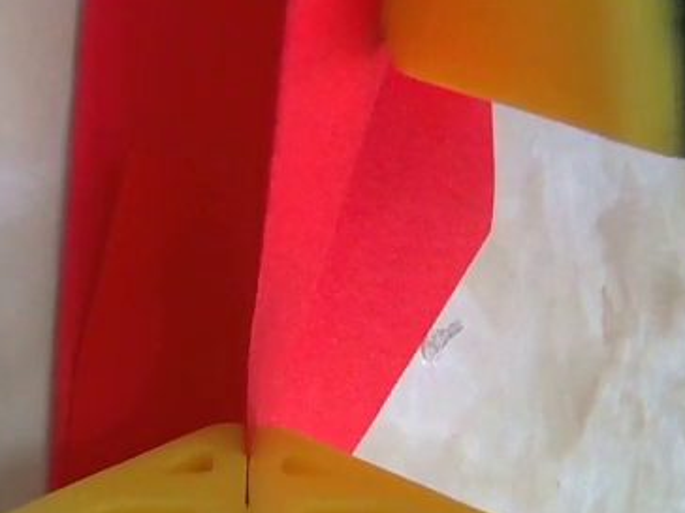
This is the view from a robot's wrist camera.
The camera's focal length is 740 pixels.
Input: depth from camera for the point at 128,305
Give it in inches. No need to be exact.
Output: 4 inches.
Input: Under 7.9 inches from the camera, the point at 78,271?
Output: Yes.
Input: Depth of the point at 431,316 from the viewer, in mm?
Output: 142 millimetres.
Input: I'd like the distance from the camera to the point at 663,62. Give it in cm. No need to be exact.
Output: 6 centimetres.
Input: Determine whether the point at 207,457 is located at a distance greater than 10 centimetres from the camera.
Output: No.
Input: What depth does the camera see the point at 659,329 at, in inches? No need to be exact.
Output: 9 inches.
